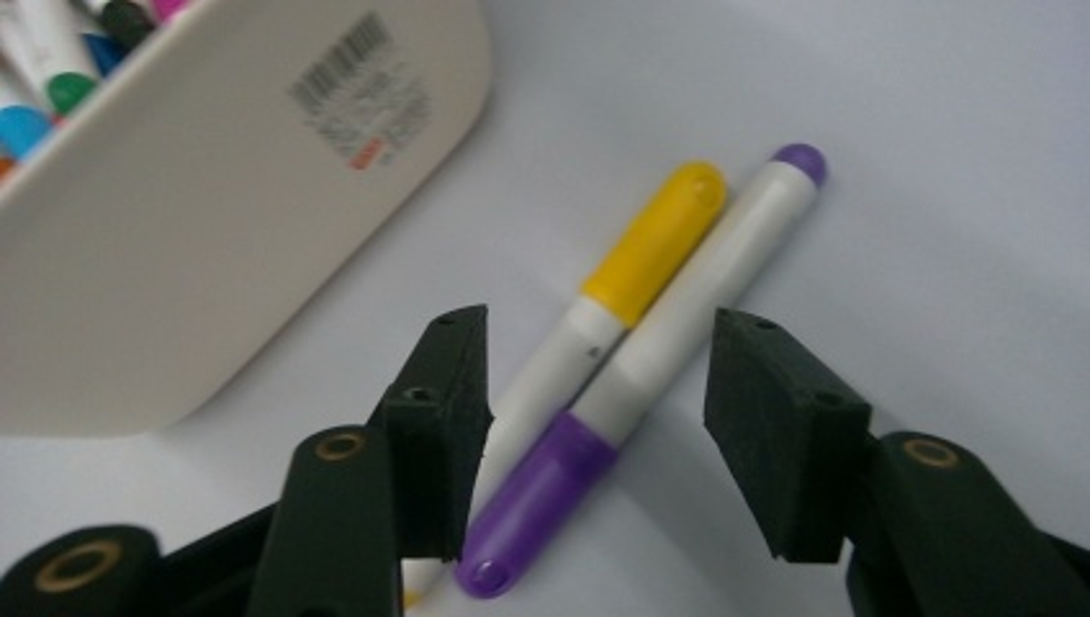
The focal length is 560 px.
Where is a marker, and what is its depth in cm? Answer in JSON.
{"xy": [569, 458], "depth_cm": 12.8}
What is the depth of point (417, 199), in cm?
17.3
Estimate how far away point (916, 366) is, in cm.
13.0
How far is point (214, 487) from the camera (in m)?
0.162
